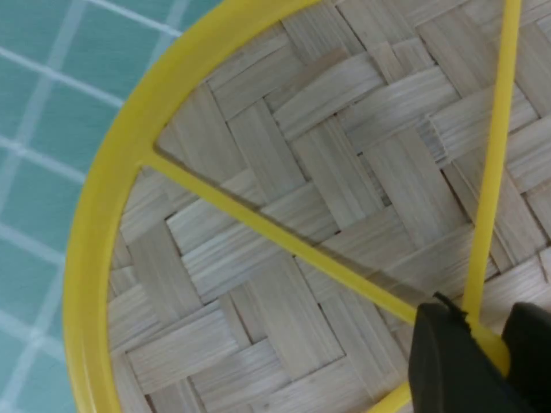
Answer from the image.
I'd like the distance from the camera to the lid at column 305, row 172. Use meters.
0.133 m
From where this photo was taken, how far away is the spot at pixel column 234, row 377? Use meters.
0.130 m
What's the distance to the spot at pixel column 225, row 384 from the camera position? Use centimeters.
13.0 cm
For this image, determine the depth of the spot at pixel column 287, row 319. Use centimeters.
12.9 cm
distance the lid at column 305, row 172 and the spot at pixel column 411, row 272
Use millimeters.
36 mm
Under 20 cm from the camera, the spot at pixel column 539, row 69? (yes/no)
Yes
